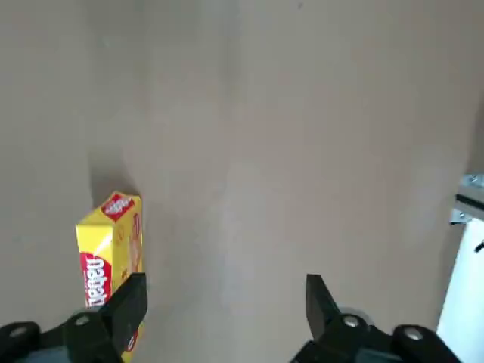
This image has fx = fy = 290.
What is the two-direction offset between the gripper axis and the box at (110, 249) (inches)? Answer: left by 5.0 in, then down by 1.2 in
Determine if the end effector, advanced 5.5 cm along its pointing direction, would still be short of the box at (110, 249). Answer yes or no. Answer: yes
